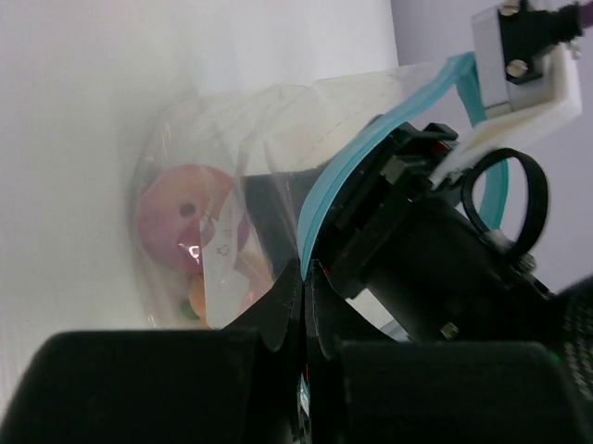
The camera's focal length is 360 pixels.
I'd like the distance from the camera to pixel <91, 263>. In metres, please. 0.243 m
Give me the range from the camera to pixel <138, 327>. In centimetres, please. 26.4 cm
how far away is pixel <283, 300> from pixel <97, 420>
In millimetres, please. 71 mm
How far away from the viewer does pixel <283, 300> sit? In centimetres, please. 10.0 cm
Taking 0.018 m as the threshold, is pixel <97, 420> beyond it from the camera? Yes
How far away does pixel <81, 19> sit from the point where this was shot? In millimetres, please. 248 mm
